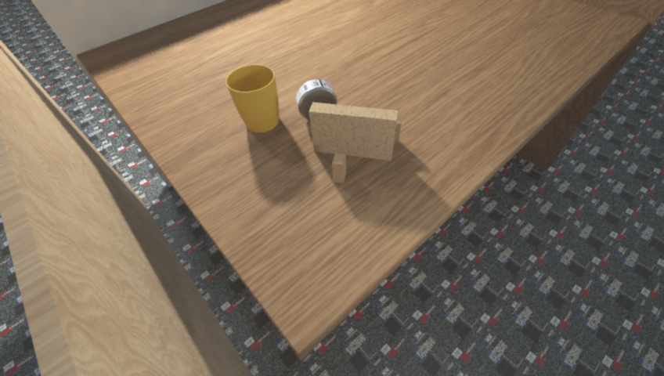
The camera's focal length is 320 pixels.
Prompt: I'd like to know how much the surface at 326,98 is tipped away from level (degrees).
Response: Approx. 90°.

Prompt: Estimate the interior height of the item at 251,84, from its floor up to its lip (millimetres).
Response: Approx. 107 mm.

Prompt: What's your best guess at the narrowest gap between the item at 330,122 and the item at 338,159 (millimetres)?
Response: Approx. 46 mm.

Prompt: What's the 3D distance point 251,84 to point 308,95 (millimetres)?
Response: Approx. 137 mm.

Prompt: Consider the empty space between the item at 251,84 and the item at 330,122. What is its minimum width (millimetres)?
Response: Approx. 97 mm.

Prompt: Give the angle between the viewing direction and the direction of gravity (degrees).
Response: Approx. 38°.

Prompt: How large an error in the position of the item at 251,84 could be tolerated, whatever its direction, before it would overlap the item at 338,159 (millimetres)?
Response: Approx. 181 mm.

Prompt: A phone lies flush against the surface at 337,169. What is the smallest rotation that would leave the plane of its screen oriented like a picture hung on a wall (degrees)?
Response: Approx. 0°.

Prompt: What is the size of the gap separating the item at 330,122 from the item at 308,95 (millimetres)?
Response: Approx. 60 mm.

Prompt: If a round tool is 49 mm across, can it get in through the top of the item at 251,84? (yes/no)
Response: Yes.

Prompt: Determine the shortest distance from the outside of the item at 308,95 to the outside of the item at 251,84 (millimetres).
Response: Approx. 37 mm.

